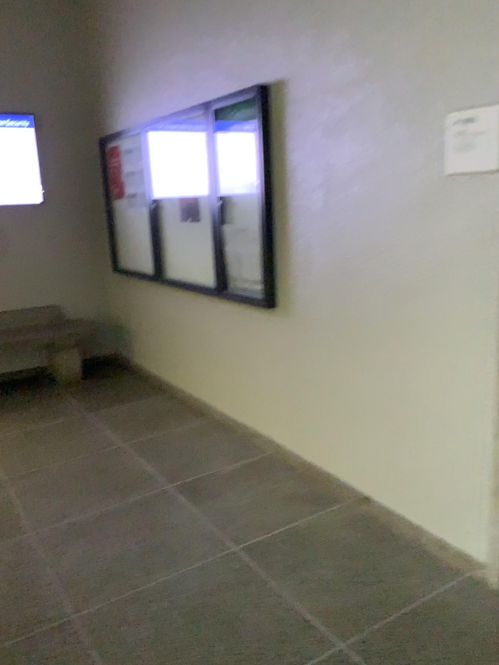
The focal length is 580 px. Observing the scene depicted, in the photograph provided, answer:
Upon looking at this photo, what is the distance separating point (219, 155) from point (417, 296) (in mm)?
1622

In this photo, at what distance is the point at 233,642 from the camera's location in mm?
1959

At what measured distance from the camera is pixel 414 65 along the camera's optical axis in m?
2.13

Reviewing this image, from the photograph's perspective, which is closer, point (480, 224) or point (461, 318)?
point (480, 224)

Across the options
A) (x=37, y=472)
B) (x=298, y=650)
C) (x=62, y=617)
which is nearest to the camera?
(x=298, y=650)

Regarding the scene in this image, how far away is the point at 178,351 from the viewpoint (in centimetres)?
437

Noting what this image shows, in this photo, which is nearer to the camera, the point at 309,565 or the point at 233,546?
the point at 309,565

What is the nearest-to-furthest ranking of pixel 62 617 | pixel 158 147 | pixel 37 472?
pixel 62 617, pixel 37 472, pixel 158 147

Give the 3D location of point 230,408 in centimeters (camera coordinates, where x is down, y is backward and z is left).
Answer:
(50, -381, 13)

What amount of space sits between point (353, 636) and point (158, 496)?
129 centimetres

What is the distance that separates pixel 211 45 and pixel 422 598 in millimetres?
2976

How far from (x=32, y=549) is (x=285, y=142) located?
7.24 ft

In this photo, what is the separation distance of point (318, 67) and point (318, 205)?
1.95 feet

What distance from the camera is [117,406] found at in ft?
14.0

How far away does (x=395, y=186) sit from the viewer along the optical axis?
2.30 meters

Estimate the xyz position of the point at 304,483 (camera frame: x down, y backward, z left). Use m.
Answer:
(0.77, -3.00, -0.28)

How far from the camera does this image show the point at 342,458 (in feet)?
9.41

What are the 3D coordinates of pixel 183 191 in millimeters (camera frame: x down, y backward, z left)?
(-933, -3859, 437)

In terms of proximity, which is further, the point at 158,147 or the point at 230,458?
the point at 158,147

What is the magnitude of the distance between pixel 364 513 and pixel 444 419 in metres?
0.68

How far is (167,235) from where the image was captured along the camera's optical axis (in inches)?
166

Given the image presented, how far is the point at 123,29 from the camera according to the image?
437 cm

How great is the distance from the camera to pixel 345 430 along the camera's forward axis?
282cm
